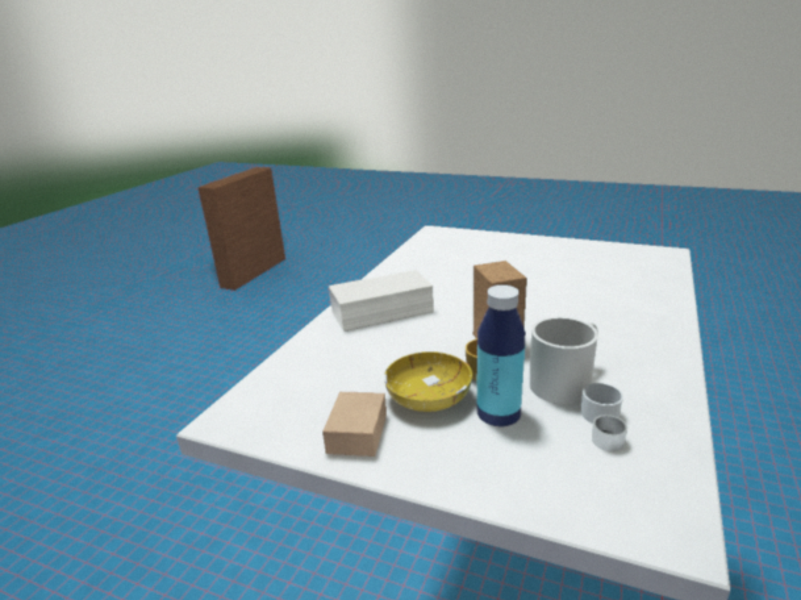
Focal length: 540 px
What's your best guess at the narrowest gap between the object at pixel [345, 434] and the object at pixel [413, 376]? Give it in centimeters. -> 0.6 cm
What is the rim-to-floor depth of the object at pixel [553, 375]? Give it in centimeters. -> 7.3 cm
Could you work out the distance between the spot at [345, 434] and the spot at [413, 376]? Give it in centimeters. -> 14.3 cm
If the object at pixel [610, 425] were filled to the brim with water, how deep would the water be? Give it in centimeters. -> 1.8 cm
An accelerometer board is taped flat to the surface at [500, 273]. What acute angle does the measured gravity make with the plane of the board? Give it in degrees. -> 90°
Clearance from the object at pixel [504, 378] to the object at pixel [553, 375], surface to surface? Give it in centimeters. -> 2.9 cm
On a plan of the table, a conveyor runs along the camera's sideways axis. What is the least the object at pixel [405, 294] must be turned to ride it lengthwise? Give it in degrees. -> 20°
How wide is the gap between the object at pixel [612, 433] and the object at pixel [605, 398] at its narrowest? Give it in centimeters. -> 0.7 cm
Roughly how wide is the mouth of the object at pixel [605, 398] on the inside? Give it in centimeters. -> 3.8 cm
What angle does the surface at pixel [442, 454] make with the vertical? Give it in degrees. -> 90°
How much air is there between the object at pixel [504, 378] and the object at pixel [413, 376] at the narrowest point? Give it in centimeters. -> 0.9 cm
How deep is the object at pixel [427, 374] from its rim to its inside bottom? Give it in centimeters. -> 2.5 cm
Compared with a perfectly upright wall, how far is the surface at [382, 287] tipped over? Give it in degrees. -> 89°
